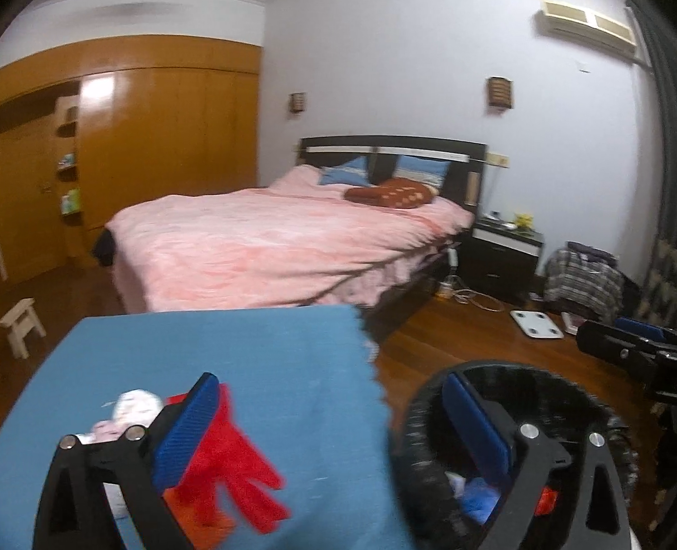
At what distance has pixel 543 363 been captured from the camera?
1037 millimetres

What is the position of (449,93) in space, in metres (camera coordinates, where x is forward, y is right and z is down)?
(1.732, 0.883, -1.458)

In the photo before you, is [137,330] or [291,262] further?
[291,262]

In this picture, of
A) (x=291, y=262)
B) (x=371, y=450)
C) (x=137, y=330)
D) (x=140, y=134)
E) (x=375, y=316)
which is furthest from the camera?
(x=140, y=134)

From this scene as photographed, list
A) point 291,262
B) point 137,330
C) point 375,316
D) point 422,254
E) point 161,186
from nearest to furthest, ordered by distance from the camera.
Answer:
1. point 137,330
2. point 291,262
3. point 375,316
4. point 422,254
5. point 161,186

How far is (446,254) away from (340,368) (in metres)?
1.369

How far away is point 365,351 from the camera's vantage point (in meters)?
0.402

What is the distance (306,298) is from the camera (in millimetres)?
740

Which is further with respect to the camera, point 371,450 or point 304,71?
point 304,71

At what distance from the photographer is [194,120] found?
2.494 meters

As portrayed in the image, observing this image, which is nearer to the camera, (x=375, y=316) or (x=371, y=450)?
(x=371, y=450)

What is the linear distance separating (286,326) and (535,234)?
1.799 meters

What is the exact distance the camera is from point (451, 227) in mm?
1547

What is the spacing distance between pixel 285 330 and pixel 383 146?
2.203 metres

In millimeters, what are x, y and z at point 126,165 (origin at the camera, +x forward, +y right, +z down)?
(2062, -2146, -1171)

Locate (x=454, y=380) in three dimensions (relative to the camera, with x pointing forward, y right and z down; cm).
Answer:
(9.9, 4.7, 4.2)

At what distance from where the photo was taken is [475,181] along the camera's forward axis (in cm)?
181.1

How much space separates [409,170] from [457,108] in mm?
680

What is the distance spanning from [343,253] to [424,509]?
78.4cm

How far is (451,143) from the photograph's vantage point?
1851mm

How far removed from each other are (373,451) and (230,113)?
3.636 meters

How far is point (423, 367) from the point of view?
1068 mm

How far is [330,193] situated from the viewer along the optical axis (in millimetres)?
1943
